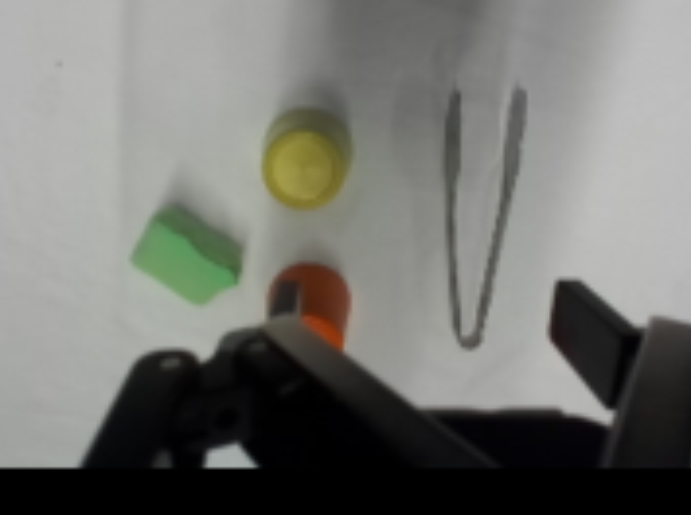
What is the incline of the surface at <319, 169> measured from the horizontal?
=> 1 degree.
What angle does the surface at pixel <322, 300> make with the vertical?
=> 11 degrees.
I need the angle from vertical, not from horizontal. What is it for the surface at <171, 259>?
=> 45 degrees.
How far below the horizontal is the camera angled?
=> 71 degrees.
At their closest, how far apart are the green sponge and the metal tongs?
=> 181mm.
